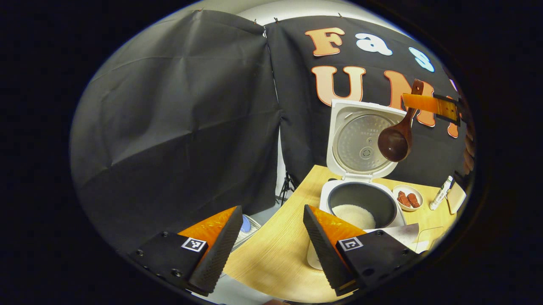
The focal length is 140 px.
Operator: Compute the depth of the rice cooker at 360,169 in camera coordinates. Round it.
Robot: 36 centimetres
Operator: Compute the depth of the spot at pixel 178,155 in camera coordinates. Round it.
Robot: 43 centimetres
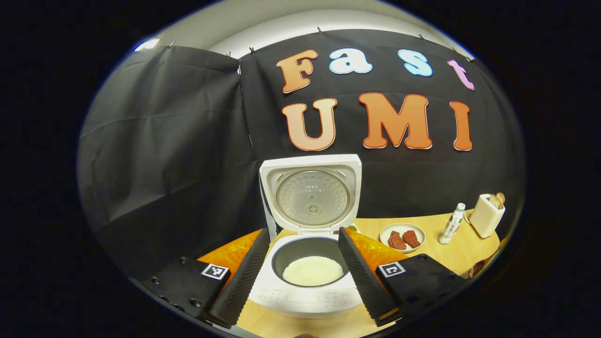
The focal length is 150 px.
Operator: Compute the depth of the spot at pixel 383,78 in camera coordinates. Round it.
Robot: 51 centimetres
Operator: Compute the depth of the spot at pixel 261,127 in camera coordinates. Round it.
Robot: 99 centimetres
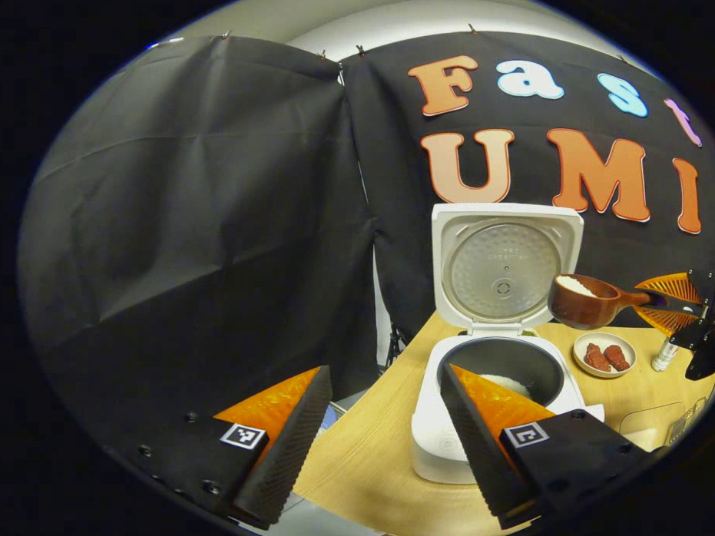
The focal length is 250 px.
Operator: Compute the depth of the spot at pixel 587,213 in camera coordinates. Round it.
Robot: 46 centimetres
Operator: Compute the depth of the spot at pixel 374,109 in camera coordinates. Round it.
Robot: 88 centimetres
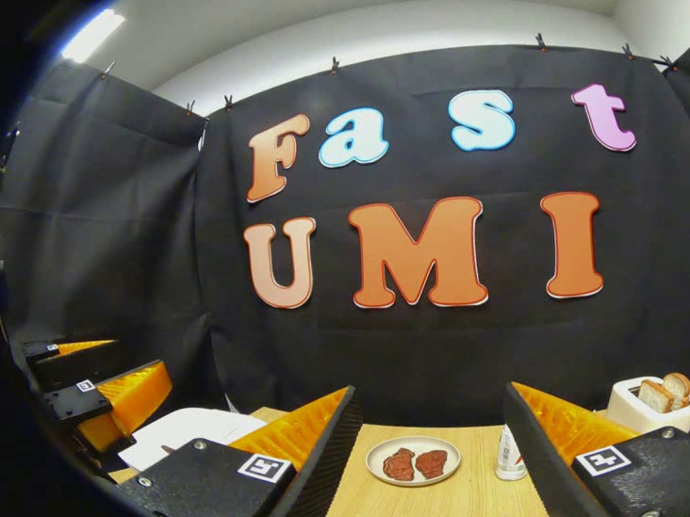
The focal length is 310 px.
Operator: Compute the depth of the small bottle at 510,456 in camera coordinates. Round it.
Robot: 36 centimetres
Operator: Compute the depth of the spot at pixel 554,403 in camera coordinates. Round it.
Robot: 9 centimetres
